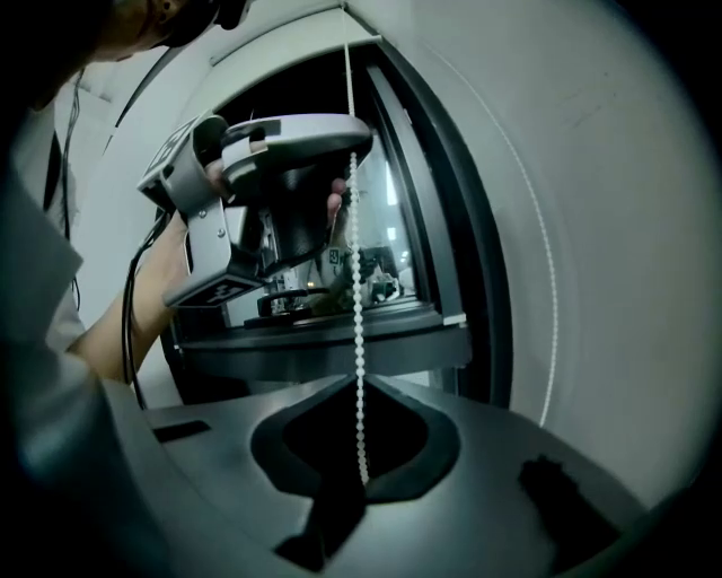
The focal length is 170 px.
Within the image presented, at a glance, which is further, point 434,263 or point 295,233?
point 434,263

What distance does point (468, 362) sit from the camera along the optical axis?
245mm

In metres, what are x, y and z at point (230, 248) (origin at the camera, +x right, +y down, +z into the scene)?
(-0.080, -0.024, 0.087)

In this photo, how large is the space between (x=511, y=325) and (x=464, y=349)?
0.084 metres

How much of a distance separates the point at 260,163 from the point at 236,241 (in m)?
0.054

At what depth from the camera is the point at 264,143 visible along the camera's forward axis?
0.080 m

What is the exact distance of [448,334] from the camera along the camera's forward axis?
24.1cm

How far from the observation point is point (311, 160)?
10.3cm

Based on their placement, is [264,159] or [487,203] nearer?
[264,159]

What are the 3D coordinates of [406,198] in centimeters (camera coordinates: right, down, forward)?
(7.9, -16.0, 27.8)

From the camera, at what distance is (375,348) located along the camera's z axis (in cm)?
26.2

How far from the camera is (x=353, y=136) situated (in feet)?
0.312

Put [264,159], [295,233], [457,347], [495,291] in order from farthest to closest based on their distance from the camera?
1. [457,347]
2. [495,291]
3. [295,233]
4. [264,159]

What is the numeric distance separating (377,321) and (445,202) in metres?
0.208

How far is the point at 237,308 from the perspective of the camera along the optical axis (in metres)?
0.518

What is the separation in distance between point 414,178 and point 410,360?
0.929 feet

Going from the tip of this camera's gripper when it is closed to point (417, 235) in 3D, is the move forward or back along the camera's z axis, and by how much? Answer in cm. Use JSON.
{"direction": "forward", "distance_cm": 16.2}

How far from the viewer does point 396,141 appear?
23.9 cm

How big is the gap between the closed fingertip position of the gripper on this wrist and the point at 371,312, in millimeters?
192

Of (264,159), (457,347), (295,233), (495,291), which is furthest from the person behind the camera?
(457,347)

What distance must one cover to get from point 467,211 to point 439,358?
21.7cm

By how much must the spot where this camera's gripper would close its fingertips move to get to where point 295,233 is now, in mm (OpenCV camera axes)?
(-51, -100, 30)

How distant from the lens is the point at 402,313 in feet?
0.856

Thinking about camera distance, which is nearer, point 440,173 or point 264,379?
point 440,173

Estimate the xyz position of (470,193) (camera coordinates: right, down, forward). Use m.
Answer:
(0.140, -0.121, 0.181)

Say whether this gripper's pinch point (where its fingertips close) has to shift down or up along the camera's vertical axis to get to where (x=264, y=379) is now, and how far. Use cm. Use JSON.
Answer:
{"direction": "down", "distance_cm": 13.8}

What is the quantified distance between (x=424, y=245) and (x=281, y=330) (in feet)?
0.947
